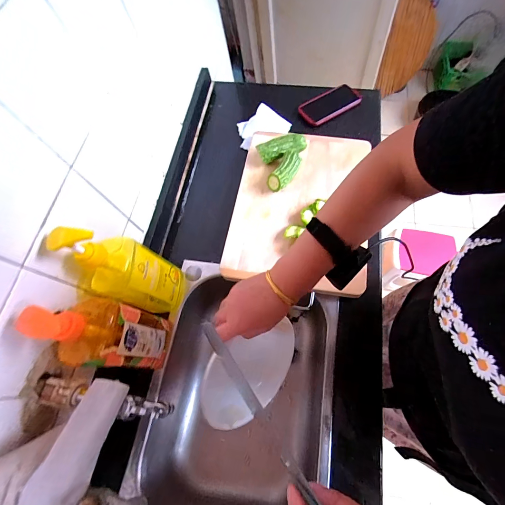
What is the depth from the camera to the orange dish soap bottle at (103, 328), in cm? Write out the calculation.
Opposite edges: (16, 330), (171, 334)
True size across the view ≈ 23.9 cm
Size in the image = √((171 − 16)² + (334 − 330)²) = 155 px
Focal length ≈ 280 px
Distance = focal length × true size ÷ size in the image = 280 × 23.9 ÷ 155 = 43.2 cm
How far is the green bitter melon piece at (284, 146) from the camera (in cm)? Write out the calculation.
Opposite edges: (259, 156), (305, 138)
True size across the view ≈ 11.7 cm
Size in the image = √((305 − 259)² + (156 − 138)²) = 49 px
Distance = focal length × true size ÷ size in the image = 280 × 11.7 ÷ 49 = 66.9 cm
